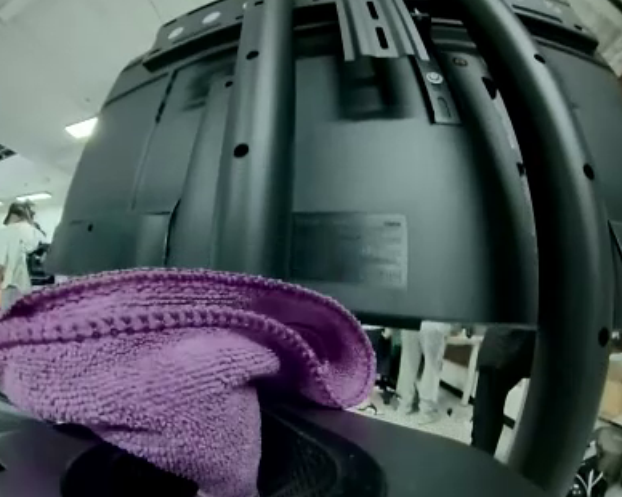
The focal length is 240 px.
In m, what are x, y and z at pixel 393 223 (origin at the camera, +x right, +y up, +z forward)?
(0.067, 0.020, 0.203)

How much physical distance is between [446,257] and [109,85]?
113.26 inches

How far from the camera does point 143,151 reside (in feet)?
1.083

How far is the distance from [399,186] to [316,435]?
0.197 meters

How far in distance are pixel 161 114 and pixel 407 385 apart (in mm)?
2582

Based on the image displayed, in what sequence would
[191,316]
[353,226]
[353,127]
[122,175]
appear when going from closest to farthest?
[191,316], [353,226], [353,127], [122,175]

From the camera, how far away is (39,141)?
1.820 meters

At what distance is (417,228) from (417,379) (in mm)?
2405

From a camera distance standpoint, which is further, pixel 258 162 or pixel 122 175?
pixel 122 175

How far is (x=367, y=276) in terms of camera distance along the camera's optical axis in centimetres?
19.2

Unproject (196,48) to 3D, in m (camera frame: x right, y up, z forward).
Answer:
(-0.141, 0.295, 0.274)

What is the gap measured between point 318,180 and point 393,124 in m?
0.095

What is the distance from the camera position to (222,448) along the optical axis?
0.054 m

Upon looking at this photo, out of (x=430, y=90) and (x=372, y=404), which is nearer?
(x=430, y=90)

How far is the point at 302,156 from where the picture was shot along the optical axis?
233 millimetres

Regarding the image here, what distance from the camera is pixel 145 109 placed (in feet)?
1.205

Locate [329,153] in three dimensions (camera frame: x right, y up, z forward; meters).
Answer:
(0.020, 0.089, 0.230)

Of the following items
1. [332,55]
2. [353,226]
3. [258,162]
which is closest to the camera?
[258,162]

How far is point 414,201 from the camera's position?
206 millimetres

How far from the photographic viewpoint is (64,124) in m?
1.776

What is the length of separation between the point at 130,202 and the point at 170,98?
0.218m

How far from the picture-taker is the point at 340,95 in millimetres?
251

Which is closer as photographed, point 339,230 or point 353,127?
point 339,230
